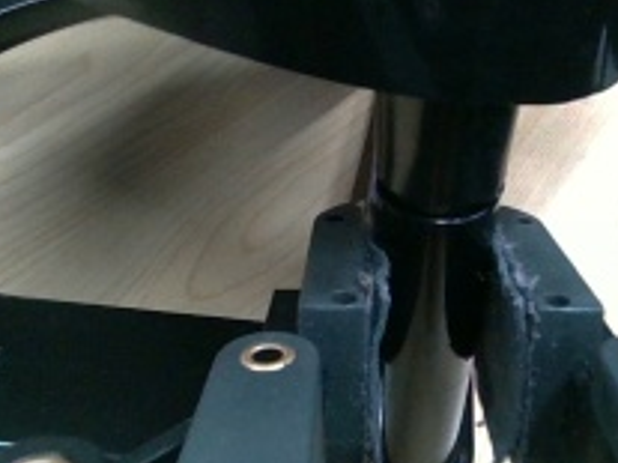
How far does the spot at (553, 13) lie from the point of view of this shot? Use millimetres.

64 mm

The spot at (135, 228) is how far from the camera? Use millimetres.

189 mm

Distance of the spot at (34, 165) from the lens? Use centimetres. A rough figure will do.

21 cm

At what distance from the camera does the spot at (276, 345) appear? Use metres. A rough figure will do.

0.07 m

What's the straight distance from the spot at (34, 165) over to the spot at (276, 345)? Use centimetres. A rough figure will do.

16 cm

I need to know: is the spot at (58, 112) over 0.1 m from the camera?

yes

